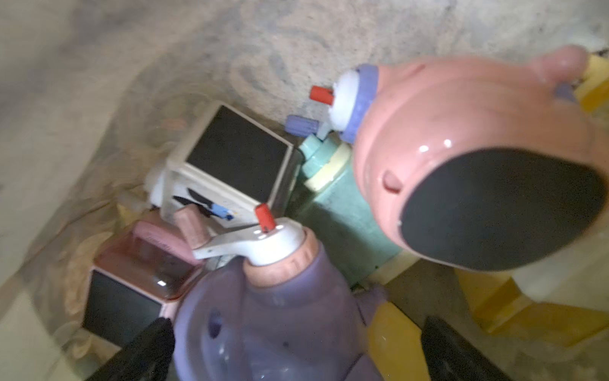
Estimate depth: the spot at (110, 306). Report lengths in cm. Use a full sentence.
The spot at (110, 306) appears at a camera distance of 14.3 centimetres.
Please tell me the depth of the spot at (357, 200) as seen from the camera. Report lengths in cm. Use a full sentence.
The spot at (357, 200) has a depth from the camera of 14.7 centimetres.
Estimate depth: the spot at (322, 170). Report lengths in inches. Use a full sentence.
The spot at (322, 170) has a depth from the camera of 5.7 inches.
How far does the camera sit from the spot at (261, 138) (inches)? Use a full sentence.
From the viewpoint of this photo, the spot at (261, 138) is 5.4 inches away.
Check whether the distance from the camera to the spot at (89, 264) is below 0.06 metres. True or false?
False.
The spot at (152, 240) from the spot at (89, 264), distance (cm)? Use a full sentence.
A string stretched from the spot at (152, 240) to the spot at (89, 264) would measure 3.2 centimetres.
